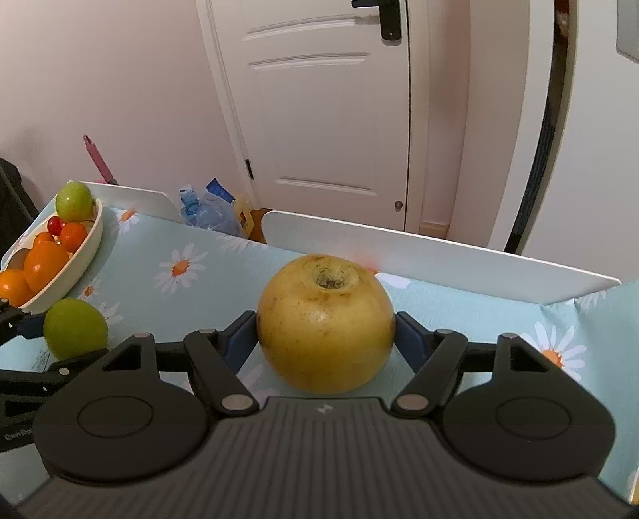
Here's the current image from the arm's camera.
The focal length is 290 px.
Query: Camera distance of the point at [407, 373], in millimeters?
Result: It's 153 mm away.
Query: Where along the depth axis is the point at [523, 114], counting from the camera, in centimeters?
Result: The camera is 16 cm from the point at [523, 114].
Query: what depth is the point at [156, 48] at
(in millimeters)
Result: Maybe 788 mm.
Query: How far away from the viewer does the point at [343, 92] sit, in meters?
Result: The point at [343, 92] sits about 0.97 m away.
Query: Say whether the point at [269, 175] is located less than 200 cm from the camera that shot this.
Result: Yes
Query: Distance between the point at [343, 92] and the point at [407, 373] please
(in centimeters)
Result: Best guess: 103 cm.
